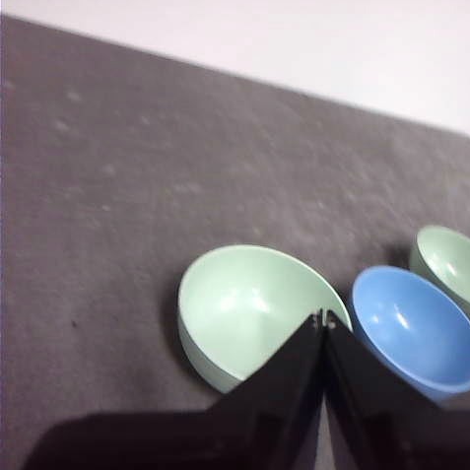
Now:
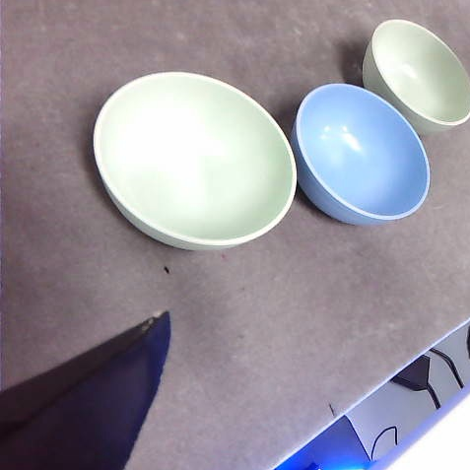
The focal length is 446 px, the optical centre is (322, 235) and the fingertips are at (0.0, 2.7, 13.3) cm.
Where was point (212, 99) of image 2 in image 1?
[279, 269]
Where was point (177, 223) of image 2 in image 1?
[238, 366]
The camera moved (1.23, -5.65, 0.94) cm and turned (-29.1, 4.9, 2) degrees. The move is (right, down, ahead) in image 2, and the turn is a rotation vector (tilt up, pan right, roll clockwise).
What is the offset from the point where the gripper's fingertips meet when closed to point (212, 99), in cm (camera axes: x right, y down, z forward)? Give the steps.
In image 1: (279, 269)
Lens distortion: small
Corrected for the turn = (279, 269) rotated by (29.1, -4.9, -2) degrees = (230, 31)
Parallax in y = 31 - 99 = -68 px
Pixels from centre = 31 - 235 = -204 px
Depth = (focal length × move down - pixels from centre × move ahead) / parallax = (446 × (-5.65) - (-204) × 0.94) / (-68) = (-2519.9 - (-191.76)) / (-68) = -2328.14 / (-68) = 34.2 cm
Right of the camera = (x - centre x) × depth / focal length = (212 - 322) × 34.2 / 446 = -8.4 cm
Down from the camera = (y - centre y) × depth / focal length = (99 - 235) × 34.2 / 446 = -10.4 cm
From the fingertips = (right, down, depth) - fingertips = (-8.4, -10.4, 34.2) - (0.0, 2.7, 13.3) = (-8.4, -13.1, 20.9) cm
Between the fingers? no
